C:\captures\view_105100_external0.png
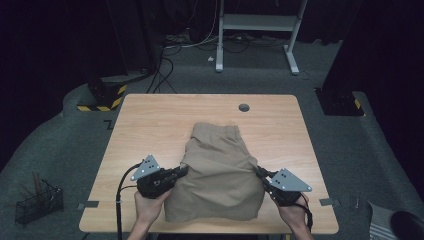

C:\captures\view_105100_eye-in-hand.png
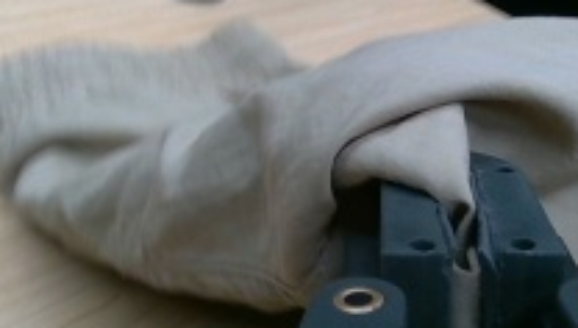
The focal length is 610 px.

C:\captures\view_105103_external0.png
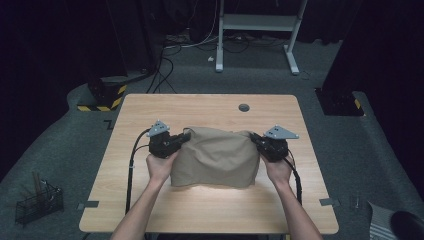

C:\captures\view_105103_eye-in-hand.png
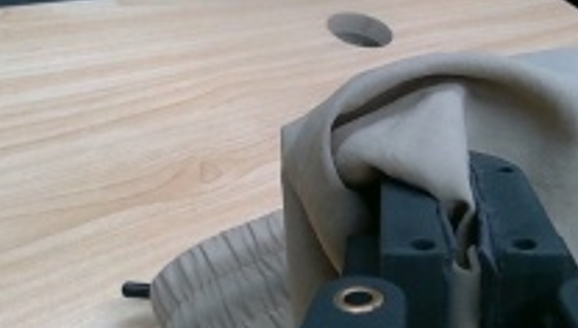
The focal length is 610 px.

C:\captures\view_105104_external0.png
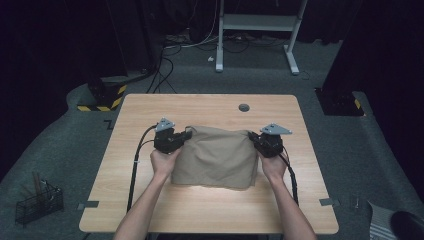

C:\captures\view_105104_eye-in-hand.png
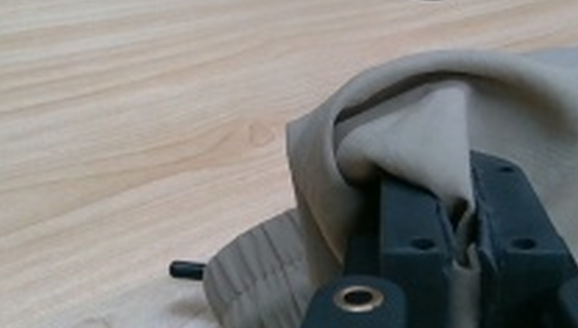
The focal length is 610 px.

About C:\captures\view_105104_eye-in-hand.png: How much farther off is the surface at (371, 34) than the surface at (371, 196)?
9.7 inches
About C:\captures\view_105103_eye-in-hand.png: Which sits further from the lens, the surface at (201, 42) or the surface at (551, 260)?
The surface at (201, 42)
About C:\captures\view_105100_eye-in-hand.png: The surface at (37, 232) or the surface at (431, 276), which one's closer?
The surface at (431, 276)
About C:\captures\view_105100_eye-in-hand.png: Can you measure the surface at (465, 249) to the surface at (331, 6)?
18.7 inches
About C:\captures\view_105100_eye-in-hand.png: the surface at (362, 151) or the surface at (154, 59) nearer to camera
The surface at (362, 151)
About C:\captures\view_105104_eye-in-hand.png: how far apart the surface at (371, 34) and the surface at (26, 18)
7.0 inches
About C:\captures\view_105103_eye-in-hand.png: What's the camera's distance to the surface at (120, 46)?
15.2 inches
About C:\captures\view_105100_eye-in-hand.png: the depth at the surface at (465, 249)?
3.5 inches
